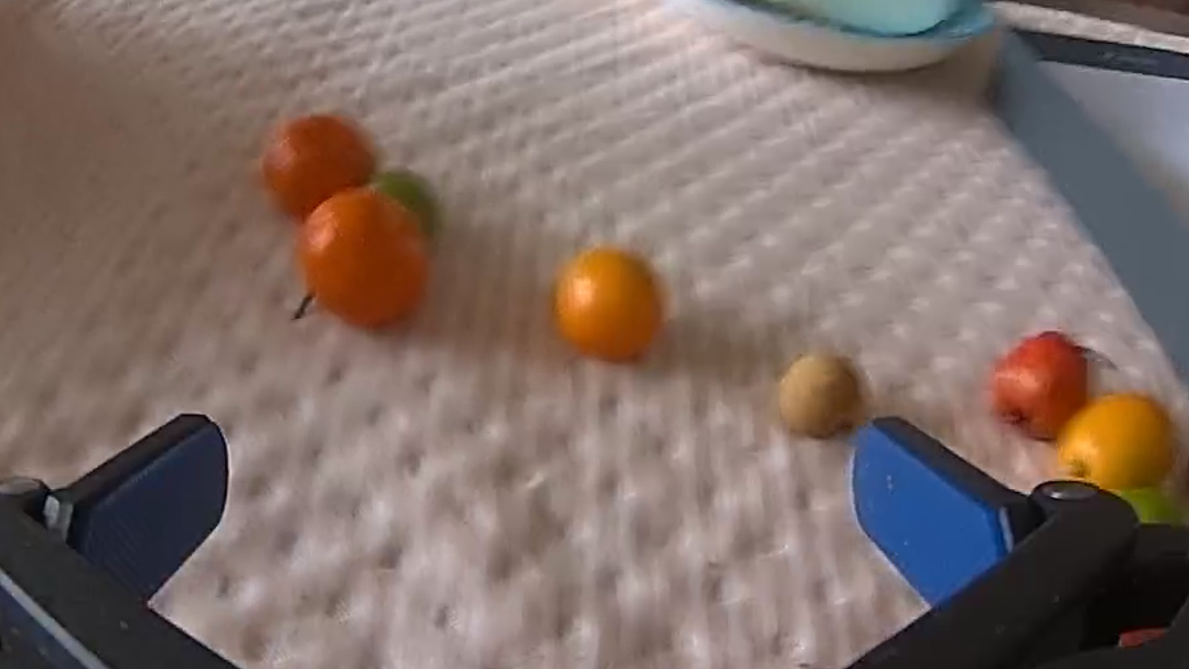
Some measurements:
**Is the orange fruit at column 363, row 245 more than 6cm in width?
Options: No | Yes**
No

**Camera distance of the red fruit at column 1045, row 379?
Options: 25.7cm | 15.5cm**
25.7cm

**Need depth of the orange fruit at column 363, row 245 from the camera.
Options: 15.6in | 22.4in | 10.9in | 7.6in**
10.9in

